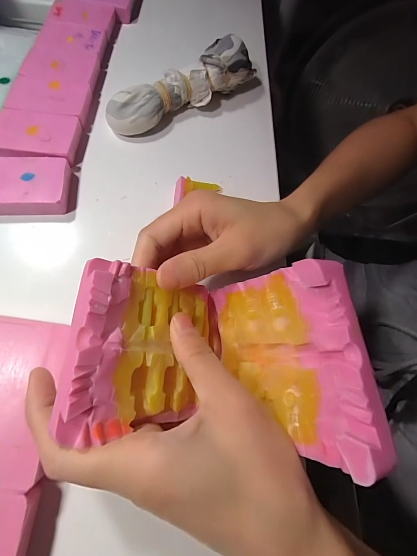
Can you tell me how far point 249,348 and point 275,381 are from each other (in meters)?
0.02

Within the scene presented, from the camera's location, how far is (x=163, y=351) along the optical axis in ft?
0.54

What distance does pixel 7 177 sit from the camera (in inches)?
8.13

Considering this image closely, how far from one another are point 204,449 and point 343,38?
922 millimetres

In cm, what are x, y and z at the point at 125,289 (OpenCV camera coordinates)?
(-4.3, 0.4, 15.0)

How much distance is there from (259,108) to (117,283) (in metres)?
0.26

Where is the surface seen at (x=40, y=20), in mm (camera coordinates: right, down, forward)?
(-213, -326, 299)

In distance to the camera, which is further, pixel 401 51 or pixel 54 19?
pixel 401 51

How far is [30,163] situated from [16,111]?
6.2cm

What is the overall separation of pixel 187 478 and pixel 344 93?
1.03m

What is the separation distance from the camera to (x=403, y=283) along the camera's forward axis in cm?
36.5

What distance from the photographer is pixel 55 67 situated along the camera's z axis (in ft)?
0.81

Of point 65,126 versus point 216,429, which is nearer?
point 216,429

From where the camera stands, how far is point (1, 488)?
16.0 cm

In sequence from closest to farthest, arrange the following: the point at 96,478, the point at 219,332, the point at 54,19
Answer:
the point at 96,478 → the point at 219,332 → the point at 54,19

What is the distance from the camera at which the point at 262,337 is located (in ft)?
0.58

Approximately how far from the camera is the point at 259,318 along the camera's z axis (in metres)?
0.18

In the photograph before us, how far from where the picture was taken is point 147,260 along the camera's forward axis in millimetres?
179

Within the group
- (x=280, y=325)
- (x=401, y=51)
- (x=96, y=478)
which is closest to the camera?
(x=96, y=478)

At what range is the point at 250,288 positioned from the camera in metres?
0.18

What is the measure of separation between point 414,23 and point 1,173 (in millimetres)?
1004

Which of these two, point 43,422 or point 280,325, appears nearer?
point 43,422

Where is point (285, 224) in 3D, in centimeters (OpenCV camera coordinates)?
(4.7, -3.6, 18.7)
